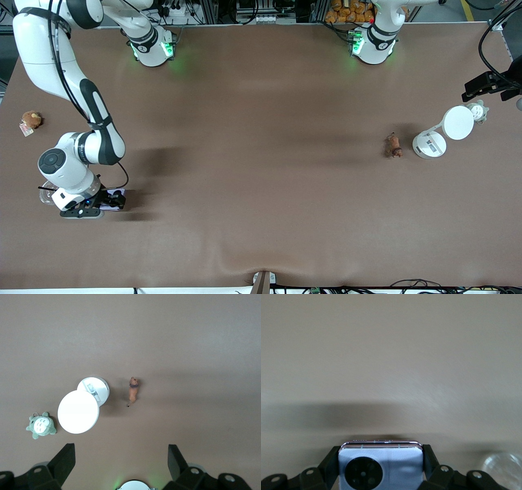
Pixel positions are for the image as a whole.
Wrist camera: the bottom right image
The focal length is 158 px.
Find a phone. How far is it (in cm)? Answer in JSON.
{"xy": [380, 467], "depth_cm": 13.6}
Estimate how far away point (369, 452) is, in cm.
13.7
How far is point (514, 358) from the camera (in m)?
0.21
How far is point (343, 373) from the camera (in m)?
0.19
